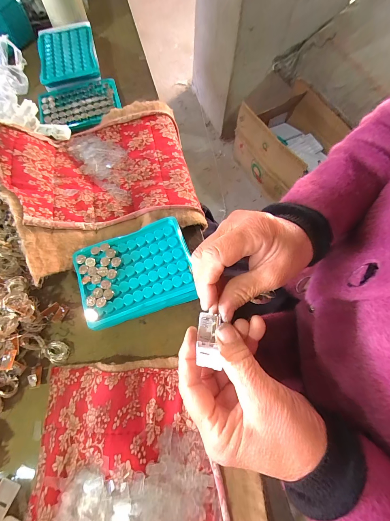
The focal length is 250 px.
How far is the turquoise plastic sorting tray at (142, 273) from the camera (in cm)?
28.8
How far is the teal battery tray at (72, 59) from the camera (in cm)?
43.5
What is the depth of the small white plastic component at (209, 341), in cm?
20.7
